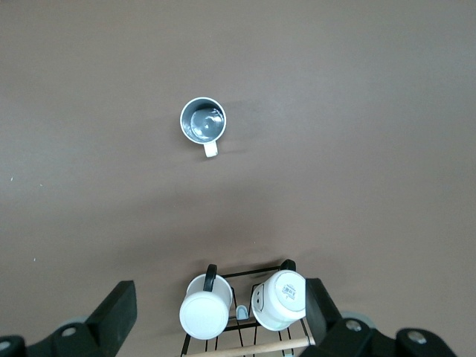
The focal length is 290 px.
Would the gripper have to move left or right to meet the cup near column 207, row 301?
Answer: It's left for the cup near column 207, row 301.
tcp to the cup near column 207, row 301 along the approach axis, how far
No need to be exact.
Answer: 33 cm or so.
